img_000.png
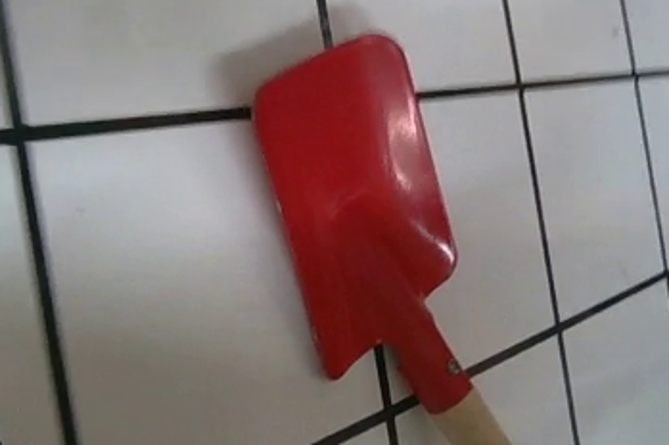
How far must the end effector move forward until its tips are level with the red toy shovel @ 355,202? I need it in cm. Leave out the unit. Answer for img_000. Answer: 13.1
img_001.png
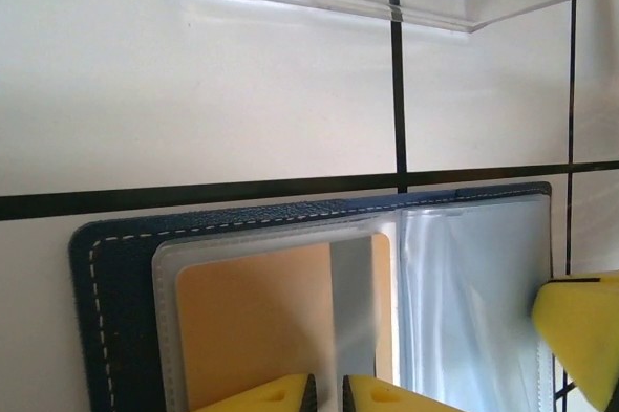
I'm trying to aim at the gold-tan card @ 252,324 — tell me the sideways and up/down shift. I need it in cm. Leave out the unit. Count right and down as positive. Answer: [-1.7, -1.6]
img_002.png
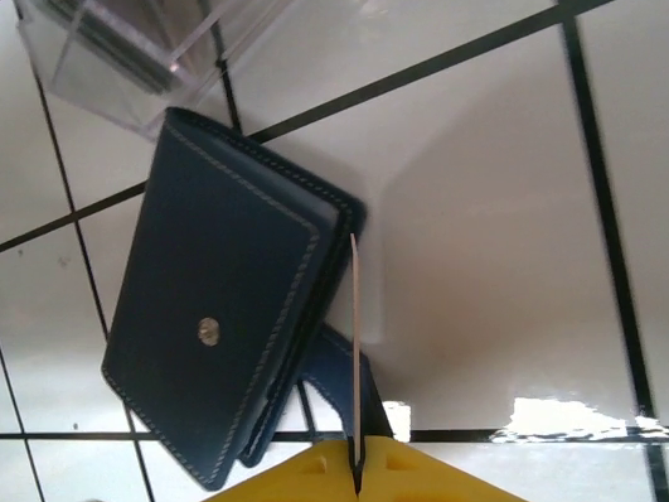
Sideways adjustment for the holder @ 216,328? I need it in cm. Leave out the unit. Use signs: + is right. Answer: -4.4
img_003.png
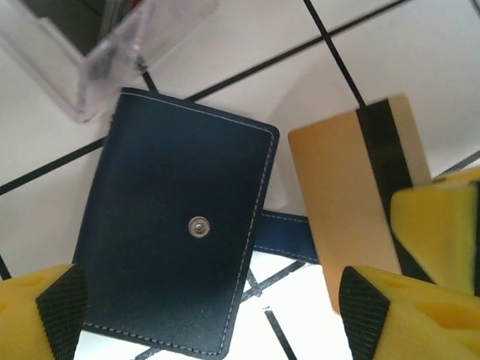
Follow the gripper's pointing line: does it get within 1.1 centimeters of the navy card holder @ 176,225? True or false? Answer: false
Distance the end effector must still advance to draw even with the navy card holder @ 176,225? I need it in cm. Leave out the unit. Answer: 5.2
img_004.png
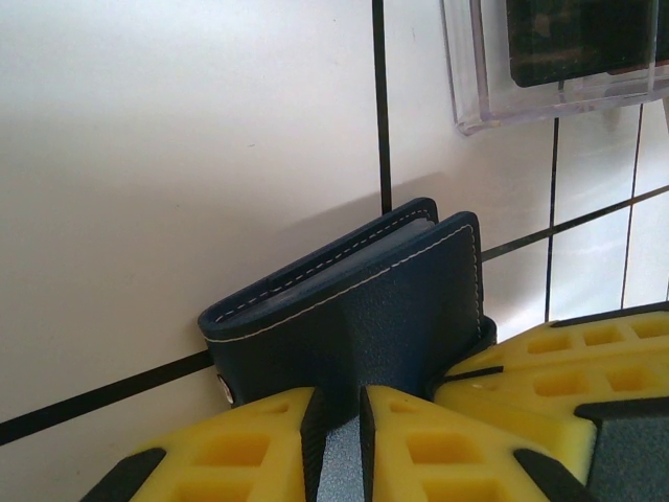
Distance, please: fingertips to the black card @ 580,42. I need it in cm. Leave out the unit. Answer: 12.0
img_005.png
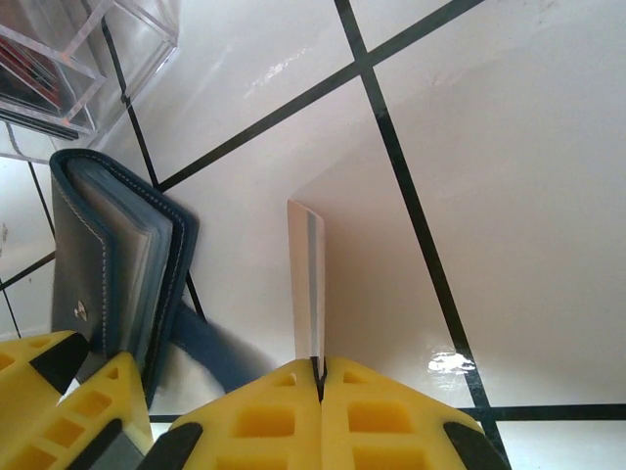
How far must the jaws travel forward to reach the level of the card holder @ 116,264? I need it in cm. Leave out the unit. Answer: 5.3
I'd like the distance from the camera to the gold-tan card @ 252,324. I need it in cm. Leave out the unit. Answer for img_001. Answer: 9.0
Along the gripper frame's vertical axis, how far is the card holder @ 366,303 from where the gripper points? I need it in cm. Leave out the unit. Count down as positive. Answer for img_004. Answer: -2.0
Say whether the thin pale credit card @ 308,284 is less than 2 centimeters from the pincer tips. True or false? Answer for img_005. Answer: false
